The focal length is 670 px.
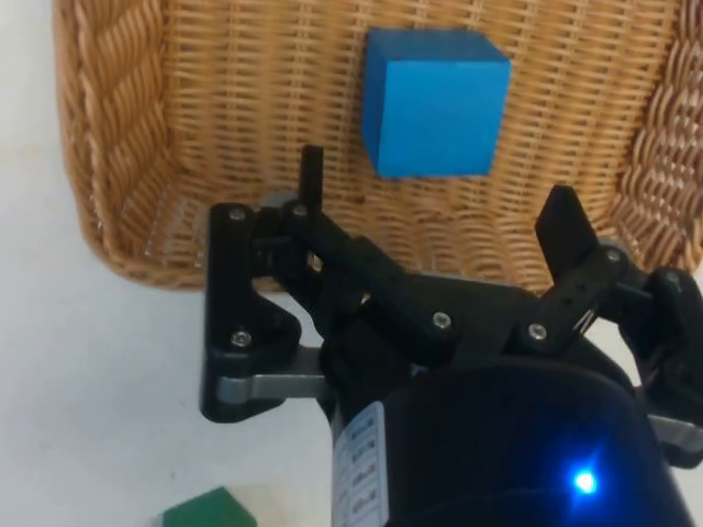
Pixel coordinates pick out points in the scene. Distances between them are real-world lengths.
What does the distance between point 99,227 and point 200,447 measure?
21.6 cm

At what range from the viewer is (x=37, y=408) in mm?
419

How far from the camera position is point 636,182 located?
13.73 inches

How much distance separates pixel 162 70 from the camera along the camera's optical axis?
29.7cm

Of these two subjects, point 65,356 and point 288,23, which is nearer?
point 288,23

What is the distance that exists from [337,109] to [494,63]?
84 millimetres

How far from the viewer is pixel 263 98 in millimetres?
310

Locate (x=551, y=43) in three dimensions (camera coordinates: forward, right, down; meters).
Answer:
(0.311, 0.091, -0.107)

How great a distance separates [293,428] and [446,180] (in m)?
0.21

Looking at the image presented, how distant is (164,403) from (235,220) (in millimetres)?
283

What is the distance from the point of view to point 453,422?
0.366 ft

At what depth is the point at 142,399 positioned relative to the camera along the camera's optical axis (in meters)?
0.43

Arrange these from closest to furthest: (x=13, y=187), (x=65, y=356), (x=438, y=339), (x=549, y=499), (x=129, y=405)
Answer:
(x=549, y=499), (x=438, y=339), (x=13, y=187), (x=65, y=356), (x=129, y=405)

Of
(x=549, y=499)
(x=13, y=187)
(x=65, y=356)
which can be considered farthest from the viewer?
(x=65, y=356)

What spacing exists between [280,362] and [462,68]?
0.523 feet

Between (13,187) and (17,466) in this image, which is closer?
(13,187)

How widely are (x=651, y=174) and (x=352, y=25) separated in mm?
168

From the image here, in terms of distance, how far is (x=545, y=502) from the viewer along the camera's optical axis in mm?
99

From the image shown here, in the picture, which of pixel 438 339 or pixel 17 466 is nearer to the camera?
pixel 438 339

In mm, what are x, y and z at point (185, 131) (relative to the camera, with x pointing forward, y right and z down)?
(314, -79, -68)

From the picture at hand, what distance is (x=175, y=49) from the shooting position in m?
0.29

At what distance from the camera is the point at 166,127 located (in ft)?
1.03

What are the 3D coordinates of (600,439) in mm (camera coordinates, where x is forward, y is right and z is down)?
(110, 40, 27)
